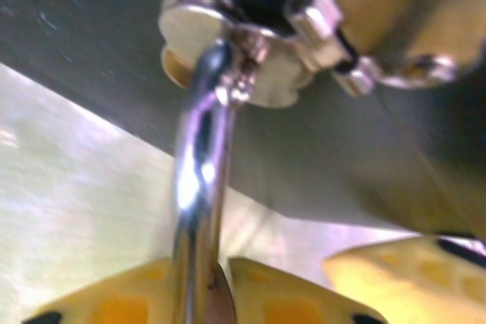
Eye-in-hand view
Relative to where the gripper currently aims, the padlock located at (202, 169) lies 0.0 inches to the left and 1.6 inches up.
